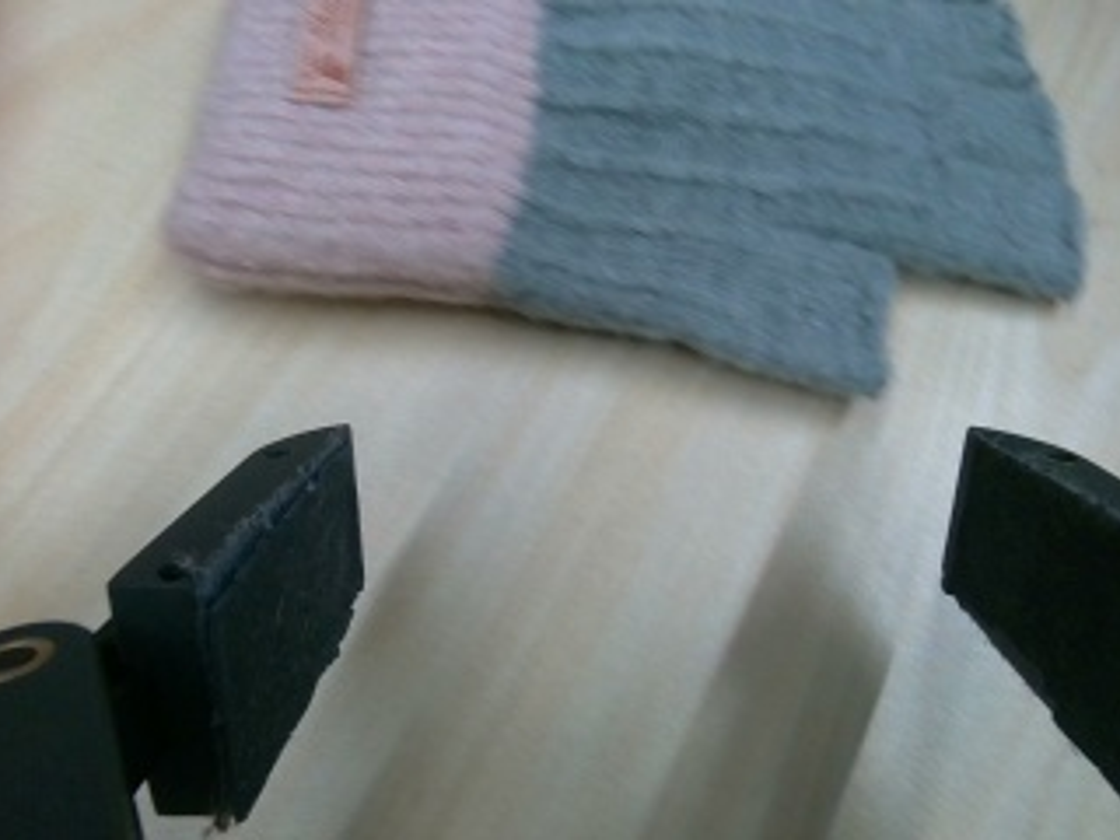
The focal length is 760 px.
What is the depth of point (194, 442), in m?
0.118
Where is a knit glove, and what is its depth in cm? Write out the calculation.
Pixel: (663, 169)
Edge pixels: (176, 196), (1072, 196)
Size in pixels = 1072 - 176 = 896 px
Real size: about 15.6 cm
Distance from the camera = focal length * real size / size in pixels = 760 * 15.6 / 896 = 13.2 cm
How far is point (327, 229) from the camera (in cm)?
11.8
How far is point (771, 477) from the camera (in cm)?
12.2
